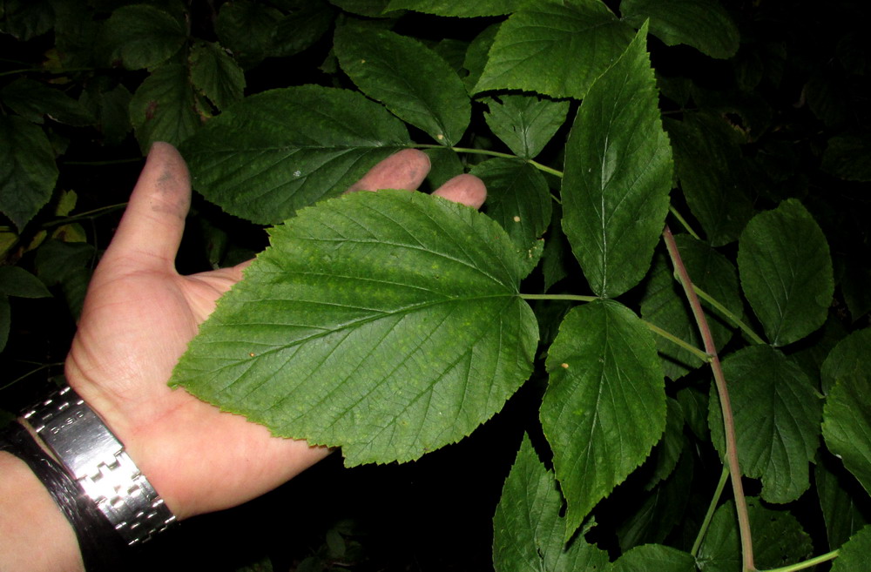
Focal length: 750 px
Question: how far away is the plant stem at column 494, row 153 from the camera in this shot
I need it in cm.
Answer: I'd estimate 32.7 cm.

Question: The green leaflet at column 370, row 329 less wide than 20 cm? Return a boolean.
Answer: True

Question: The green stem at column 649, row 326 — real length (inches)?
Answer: It's about 3.0 in long.

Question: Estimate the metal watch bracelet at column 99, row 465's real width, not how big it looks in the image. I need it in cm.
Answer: Just about 2.2 cm.

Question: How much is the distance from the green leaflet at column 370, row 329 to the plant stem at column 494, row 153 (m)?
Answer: I'd say 0.111 m.

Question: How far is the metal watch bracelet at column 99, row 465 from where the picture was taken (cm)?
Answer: 29.2 cm.

